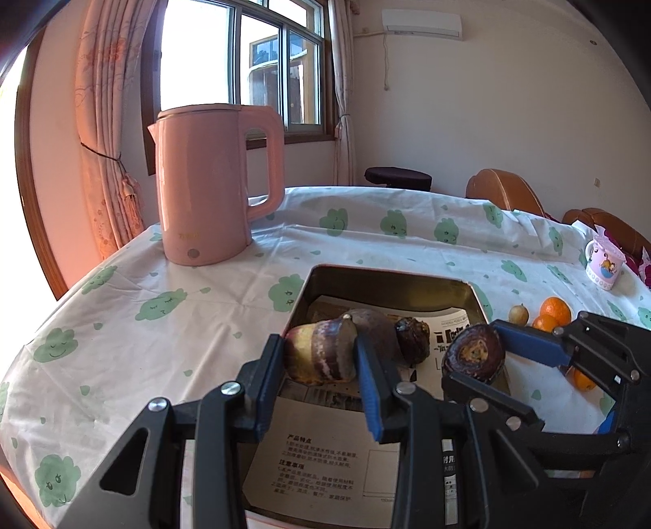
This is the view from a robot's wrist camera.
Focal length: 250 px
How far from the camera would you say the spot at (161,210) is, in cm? 27.8
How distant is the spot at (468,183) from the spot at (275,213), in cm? 202.2
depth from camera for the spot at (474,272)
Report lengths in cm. 29.0
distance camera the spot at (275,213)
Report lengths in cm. 39.7
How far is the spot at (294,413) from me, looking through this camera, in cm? 14.7
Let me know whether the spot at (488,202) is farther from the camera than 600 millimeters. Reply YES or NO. NO
